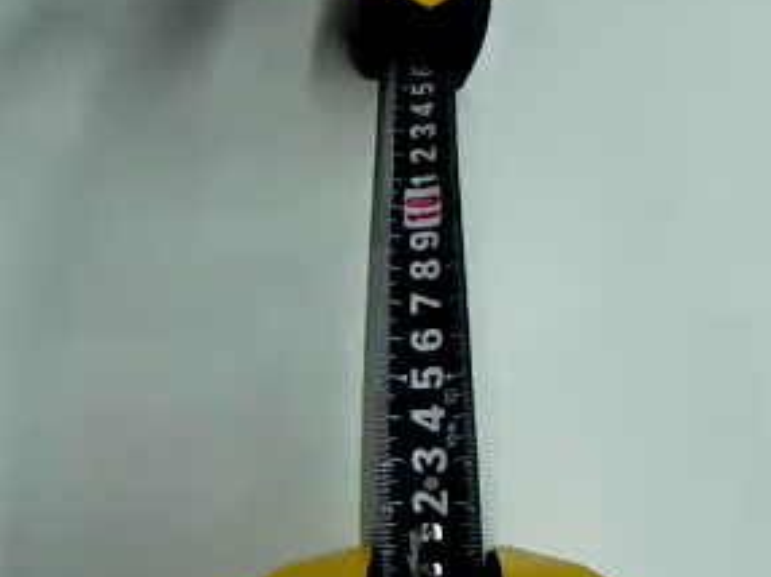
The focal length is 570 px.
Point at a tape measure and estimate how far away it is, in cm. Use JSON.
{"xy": [424, 397], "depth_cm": 12.9}
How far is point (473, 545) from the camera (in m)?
0.11
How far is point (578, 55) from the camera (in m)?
0.22
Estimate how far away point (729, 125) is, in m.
0.21
